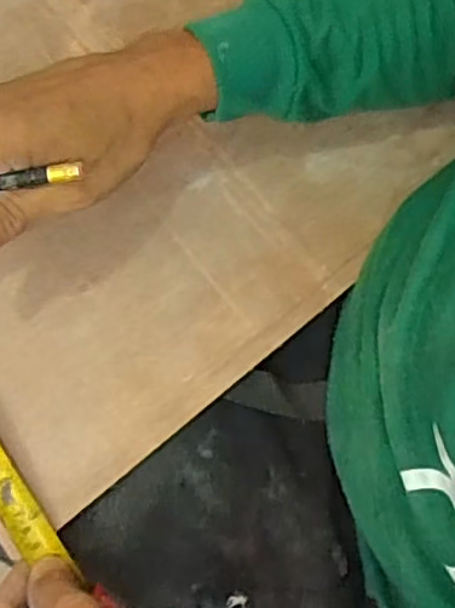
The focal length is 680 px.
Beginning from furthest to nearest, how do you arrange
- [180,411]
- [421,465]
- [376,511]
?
[180,411] > [376,511] > [421,465]

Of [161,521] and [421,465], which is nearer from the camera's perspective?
[421,465]

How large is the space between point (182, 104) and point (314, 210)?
0.130 meters

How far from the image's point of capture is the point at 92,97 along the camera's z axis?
1.108 ft

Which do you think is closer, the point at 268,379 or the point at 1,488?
the point at 1,488

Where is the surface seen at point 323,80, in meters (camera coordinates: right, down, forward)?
(0.056, -0.131, 0.392)

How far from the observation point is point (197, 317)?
433 mm

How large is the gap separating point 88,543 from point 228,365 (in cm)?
13.3

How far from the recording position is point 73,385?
0.417 meters

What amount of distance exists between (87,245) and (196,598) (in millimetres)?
221

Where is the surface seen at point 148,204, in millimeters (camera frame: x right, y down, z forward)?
(-53, -67, 442)

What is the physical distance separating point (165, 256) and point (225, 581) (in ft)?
0.644

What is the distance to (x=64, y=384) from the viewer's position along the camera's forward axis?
1.366ft

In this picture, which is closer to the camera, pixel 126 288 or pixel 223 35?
pixel 223 35

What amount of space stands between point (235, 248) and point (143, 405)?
0.376ft

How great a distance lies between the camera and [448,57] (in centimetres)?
40.3

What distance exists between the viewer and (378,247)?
1.331 ft

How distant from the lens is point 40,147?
0.319 meters

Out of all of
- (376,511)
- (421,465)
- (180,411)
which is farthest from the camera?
(180,411)

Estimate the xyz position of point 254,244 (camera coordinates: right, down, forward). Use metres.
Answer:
(0.017, -0.040, 0.443)

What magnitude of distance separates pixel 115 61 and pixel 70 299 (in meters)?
0.153

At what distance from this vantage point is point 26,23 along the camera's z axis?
0.456 m

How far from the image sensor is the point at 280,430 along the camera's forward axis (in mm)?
439
